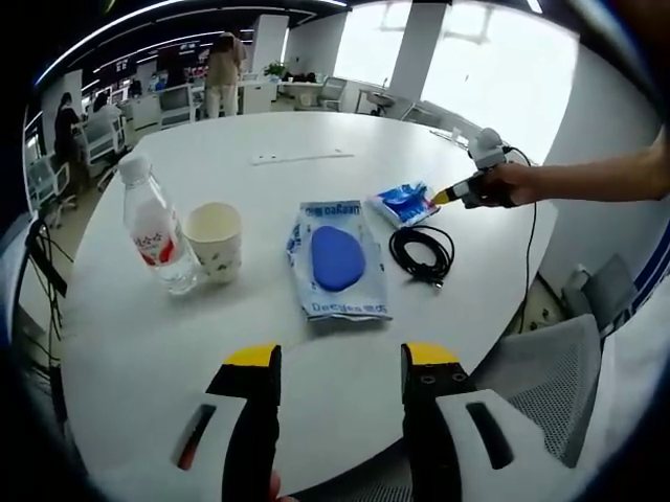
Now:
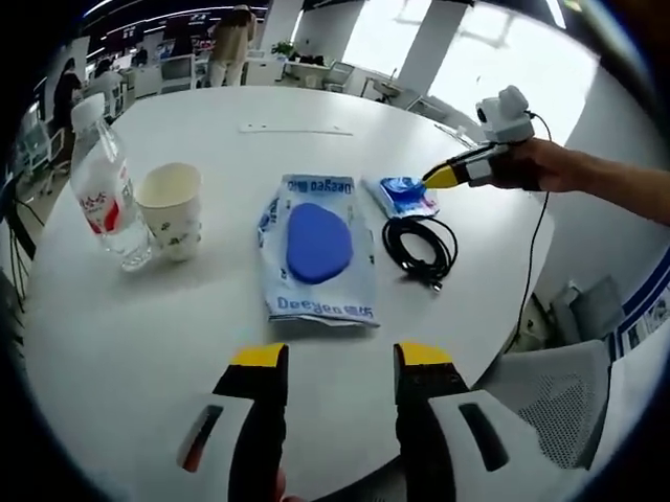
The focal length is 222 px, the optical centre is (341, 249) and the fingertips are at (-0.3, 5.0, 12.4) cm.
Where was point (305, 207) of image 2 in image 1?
[323, 230]
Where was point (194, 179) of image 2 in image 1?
[236, 217]
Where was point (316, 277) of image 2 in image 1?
[339, 286]
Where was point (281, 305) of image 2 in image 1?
[315, 309]
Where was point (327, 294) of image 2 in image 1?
[349, 298]
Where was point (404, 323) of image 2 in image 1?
[412, 316]
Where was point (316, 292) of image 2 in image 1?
[340, 297]
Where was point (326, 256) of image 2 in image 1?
[344, 269]
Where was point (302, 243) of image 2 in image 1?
[324, 259]
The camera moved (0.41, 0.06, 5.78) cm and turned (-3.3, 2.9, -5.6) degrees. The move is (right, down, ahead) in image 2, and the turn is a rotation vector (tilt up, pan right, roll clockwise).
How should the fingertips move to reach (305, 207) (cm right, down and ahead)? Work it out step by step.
In image 1: (323, 230)
Lens distortion: small
With the camera's turn undone = (323, 230) rotated by (3.3, -2.9, 5.6) degrees = (314, 215)
Parallax in x = 314 - 305 = 9 px, too small to triangulate
Depth by eye ~ 26.8 cm
Right of the camera ~ -4.5 cm
Down from the camera ~ -5.2 cm
Offset = (right, down, depth) - fingertips = (-4.5, -5.2, 26.8) - (-0.3, 5.0, 12.4) = (-4.2, -10.2, 14.4) cm
Would the fingertips close on that exact spot? no
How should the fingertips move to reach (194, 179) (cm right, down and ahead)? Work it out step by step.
In image 1: (236, 217)
Lens distortion: too large to triangulate
Depth by eye ~ 16.0 cm
Right of the camera ~ -13.3 cm
Down from the camera ~ -6.3 cm
Offset = (right, down, depth) - fingertips = (-13.3, -6.3, 16.0) - (-0.3, 5.0, 12.4) = (-13.0, -11.3, 3.6) cm
Would the fingertips close on that exact spot? no
